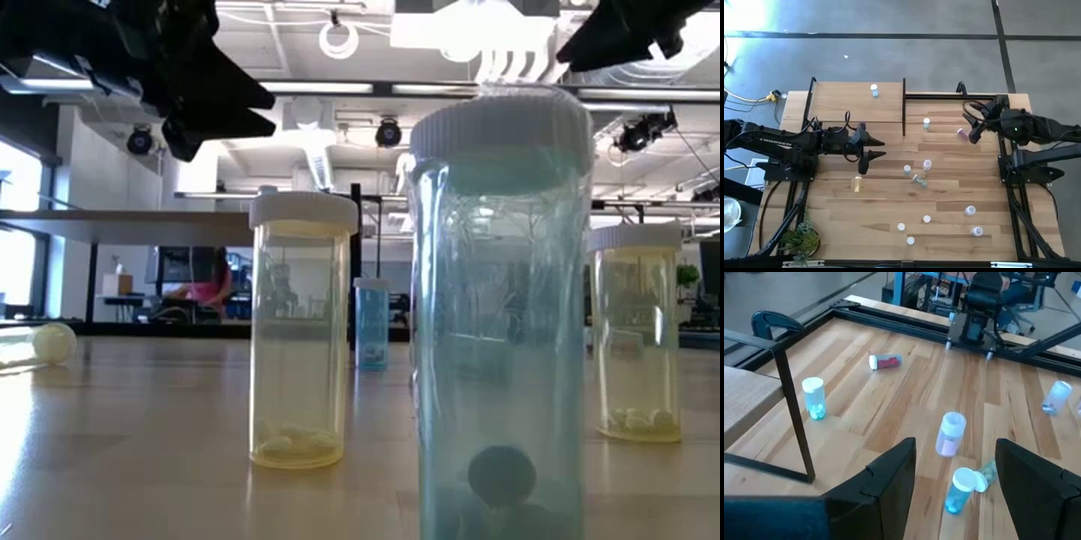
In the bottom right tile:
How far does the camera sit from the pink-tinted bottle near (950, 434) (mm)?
Around 321 mm.

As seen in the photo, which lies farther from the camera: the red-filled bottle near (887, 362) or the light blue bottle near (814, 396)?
The red-filled bottle is the more distant one.

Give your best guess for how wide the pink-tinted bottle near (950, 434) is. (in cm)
I'd put it at 3.2 cm.

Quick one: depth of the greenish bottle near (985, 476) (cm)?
Close to 32.1 cm.

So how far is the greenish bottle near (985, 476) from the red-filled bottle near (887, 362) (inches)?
My estimate is 11.8 in.

